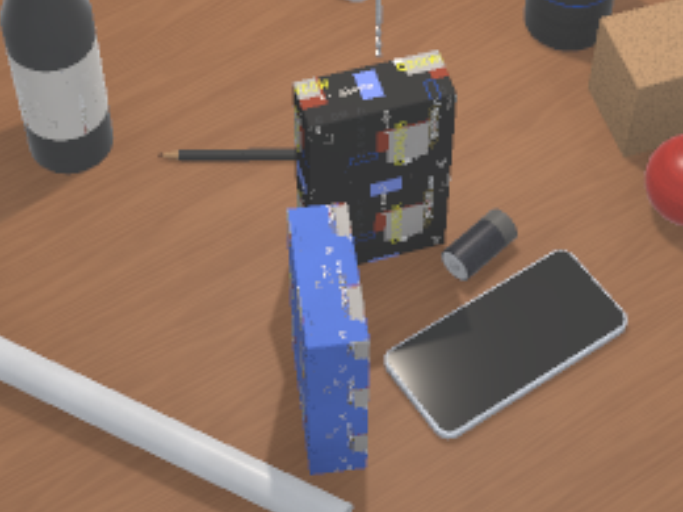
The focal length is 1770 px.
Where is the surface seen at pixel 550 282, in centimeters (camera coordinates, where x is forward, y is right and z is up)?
(120.6, 14.2, -1.8)

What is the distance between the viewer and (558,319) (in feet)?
3.904

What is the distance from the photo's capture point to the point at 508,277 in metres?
1.218

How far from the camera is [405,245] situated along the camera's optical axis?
1.220 m

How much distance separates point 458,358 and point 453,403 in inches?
1.32

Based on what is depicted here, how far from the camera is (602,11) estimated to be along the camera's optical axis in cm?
129.7

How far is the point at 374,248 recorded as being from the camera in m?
1.211

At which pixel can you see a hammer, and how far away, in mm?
(77,395), 1141 mm

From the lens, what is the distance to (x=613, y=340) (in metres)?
1.190

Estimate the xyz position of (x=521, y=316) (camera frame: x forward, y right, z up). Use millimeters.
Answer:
(1191, 121, -41)

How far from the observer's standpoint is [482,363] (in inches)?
46.12

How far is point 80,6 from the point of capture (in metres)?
1.153

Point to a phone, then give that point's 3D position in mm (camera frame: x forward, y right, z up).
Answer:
[505, 342], at (1180, 109, -58)
